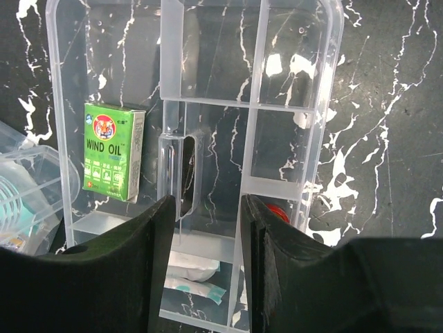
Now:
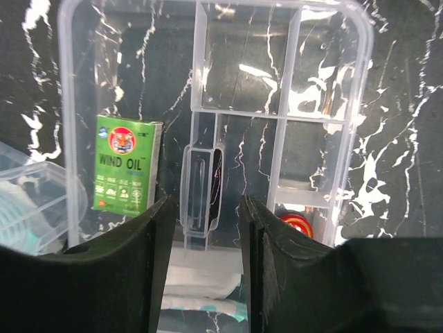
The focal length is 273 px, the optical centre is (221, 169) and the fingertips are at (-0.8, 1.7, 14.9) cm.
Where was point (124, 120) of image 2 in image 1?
[106, 108]
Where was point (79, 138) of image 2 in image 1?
[67, 122]
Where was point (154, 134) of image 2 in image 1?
[132, 122]
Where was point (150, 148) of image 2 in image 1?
[129, 135]
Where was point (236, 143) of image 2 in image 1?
[209, 133]
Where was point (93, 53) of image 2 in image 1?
[78, 42]
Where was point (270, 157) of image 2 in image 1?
[242, 147]
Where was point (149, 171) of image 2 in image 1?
[129, 156]
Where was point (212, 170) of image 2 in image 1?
[182, 157]
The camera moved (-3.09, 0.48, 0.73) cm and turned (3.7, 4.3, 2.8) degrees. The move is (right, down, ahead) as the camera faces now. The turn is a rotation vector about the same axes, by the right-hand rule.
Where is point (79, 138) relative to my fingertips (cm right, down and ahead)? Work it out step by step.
Match in image 1: (67, 122)
Lens distortion: small
Without the rotation = (67, 122) rotated by (-3.7, -4.3, -2.8) degrees = (38, 147)
Parallax in x = 38 - 79 = -41 px
Pixels from centre = 38 - 221 = -183 px
Depth = (focal length * move right - pixels from centre * move ahead) / parallax = (273 * (-3.09) - (-183) * 0.73) / (-41) = (-843.57 - (-133.59)) / (-41) = -709.98 / (-41) = 17.3 cm
Right of the camera = (x - centre x) * depth / focal length = (79 - 221) * 17.3 / 273 = -9.0 cm
Down from the camera = (y - centre y) * depth / focal length = (138 - 169) * 17.3 / 273 = -2.0 cm
From the fingertips = (right, down, depth) - fingertips = (-9.0, -2.0, 17.3) - (-0.8, 1.7, 14.9) = (-8.2, -3.7, 2.4) cm
Would the fingertips close on that exact spot? no
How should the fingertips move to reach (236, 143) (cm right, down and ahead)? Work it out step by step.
Match in image 1: (209, 133)
Lens distortion: small
Without the rotation = (209, 133) rotated by (-3.7, -4.3, -2.8) degrees = (187, 152)
Parallax in x = 187 - 236 = -49 px
Pixels from centre = 187 - 221 = -34 px
Depth = (focal length * move right - pixels from centre * move ahead) / parallax = (273 * (-3.09) - (-34) * 0.73) / (-49) = (-843.57 - (-24.82)) / (-49) = -818.75 / (-49) = 16.7 cm
Right of the camera = (x - centre x) * depth / focal length = (236 - 221) * 16.7 / 273 = 0.9 cm
Down from the camera = (y - centre y) * depth / focal length = (143 - 169) * 16.7 / 273 = -1.6 cm
From the fingertips = (right, down, depth) - fingertips = (0.9, -1.6, 16.7) - (-0.8, 1.7, 14.9) = (1.7, -3.3, 1.8) cm
Would the fingertips close on that exact spot? no
